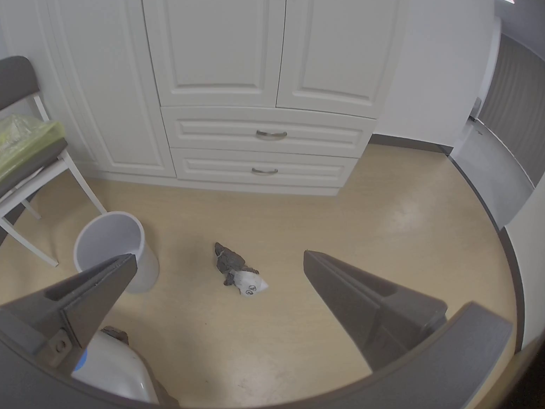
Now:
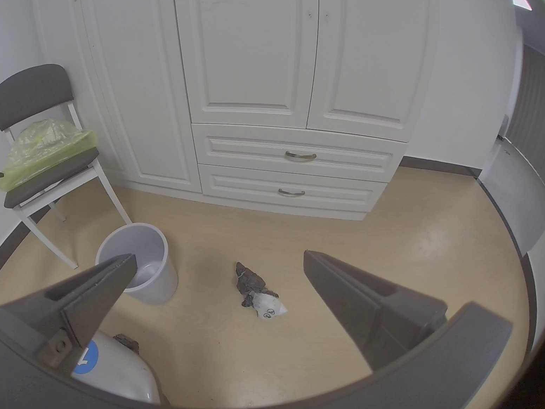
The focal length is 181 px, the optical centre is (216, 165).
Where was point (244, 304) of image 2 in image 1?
[226, 283]
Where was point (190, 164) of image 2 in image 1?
[162, 149]
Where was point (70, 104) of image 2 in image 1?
[36, 97]
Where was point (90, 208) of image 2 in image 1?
[65, 203]
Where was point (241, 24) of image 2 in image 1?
[207, 4]
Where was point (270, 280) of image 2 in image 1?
[249, 257]
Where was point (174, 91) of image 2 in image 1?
[141, 74]
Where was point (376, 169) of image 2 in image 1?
[346, 145]
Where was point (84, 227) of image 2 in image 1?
[60, 223]
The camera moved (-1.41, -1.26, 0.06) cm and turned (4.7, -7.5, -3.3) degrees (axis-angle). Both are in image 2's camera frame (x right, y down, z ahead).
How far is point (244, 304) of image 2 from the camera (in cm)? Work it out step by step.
In image 1: (226, 283)
Lens distortion: too large to triangulate
Depth by eye ≈ 52.0 cm
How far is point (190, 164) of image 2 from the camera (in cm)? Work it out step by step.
In image 1: (162, 149)
Lens distortion: small
With the camera's turn undone = (162, 149) rotated by (-4.7, 7.5, 3.3) degrees = (188, 162)
Parallax in x = 188 − 190 = -2 px, too small to triangulate
Depth by eye ≈ 78.0 cm
